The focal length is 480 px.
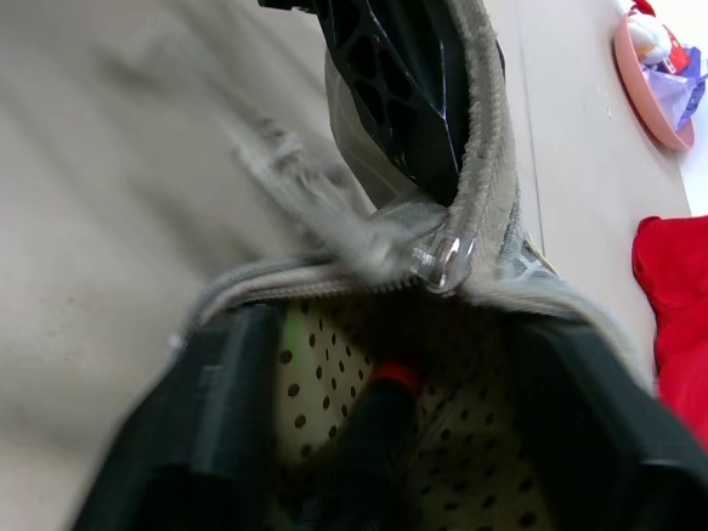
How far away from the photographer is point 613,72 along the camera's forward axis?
1.850 ft

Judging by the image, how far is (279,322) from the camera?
0.078m

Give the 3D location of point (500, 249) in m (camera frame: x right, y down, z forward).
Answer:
(0.023, -0.002, 0.076)

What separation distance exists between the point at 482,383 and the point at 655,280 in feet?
1.282

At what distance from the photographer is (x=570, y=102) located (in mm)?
433

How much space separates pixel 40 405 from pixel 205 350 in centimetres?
7.9

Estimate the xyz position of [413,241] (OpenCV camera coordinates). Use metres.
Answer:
(0.009, -0.004, 0.073)

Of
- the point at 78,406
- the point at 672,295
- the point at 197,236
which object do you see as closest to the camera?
the point at 78,406

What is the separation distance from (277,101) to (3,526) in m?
0.164

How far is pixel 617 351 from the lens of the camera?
68mm

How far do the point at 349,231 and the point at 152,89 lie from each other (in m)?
0.125

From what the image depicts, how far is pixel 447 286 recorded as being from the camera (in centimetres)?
7.0

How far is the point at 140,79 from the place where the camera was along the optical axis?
160 mm

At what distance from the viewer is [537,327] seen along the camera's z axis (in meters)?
0.071

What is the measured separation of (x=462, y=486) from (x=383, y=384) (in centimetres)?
2.6

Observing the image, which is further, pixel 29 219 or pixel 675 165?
pixel 675 165

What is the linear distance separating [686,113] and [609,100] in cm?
17.1

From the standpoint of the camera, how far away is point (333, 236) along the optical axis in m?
0.075

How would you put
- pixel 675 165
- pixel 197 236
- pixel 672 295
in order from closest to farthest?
pixel 197 236 < pixel 672 295 < pixel 675 165

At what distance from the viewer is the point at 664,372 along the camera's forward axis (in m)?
0.361

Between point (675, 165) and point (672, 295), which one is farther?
point (675, 165)

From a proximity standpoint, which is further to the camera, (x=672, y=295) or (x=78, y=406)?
(x=672, y=295)

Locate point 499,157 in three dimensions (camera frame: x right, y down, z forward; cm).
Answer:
(2.3, -1.7, 7.6)
